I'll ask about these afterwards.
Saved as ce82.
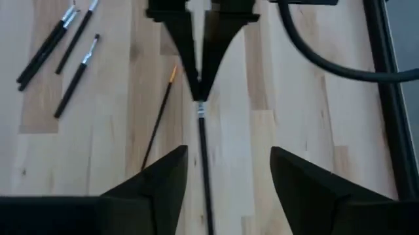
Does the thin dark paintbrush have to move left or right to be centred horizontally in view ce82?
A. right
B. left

A. right

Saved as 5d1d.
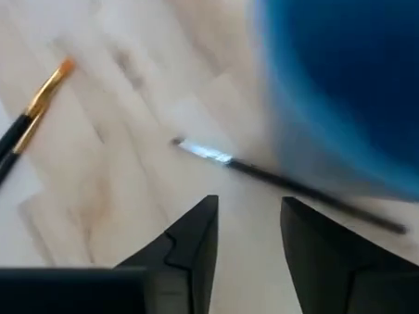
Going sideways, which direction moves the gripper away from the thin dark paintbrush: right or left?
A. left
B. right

A. left

